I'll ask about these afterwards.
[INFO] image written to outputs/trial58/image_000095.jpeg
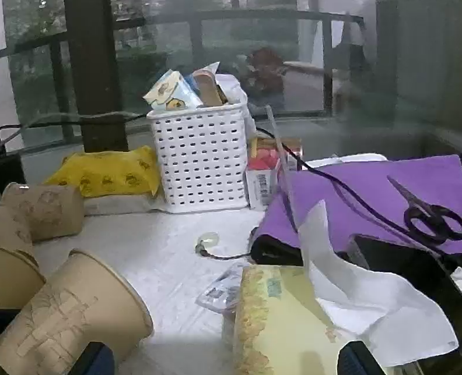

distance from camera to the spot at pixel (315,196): 32.6 centimeters
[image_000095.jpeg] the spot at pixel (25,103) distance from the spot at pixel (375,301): 58.3 centimeters
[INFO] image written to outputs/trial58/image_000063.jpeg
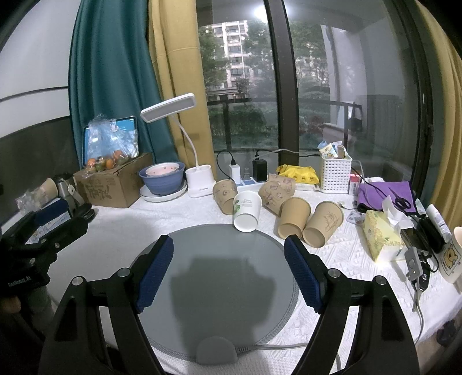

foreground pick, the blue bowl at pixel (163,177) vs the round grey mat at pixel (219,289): the round grey mat
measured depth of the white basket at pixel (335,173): 47.5 centimeters
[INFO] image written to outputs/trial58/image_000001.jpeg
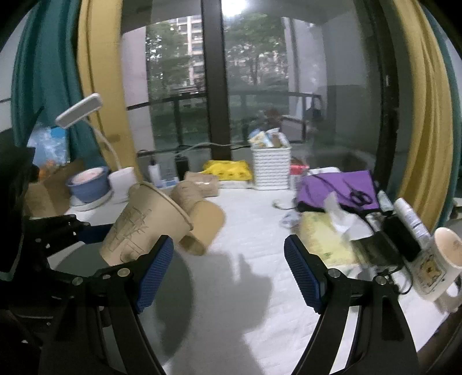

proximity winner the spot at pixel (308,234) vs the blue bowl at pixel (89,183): the spot at pixel (308,234)
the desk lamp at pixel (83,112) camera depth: 29.3 centimeters
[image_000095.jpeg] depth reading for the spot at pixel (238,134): 36.6 centimeters
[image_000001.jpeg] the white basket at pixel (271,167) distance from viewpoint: 44.5 centimeters
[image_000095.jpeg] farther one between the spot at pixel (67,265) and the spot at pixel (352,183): the spot at pixel (352,183)
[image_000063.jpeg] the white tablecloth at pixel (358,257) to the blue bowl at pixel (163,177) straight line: 55.2 centimeters
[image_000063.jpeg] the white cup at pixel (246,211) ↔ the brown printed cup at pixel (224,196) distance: 10.0 centimeters
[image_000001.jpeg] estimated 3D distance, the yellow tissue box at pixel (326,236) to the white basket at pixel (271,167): 25.5 centimeters
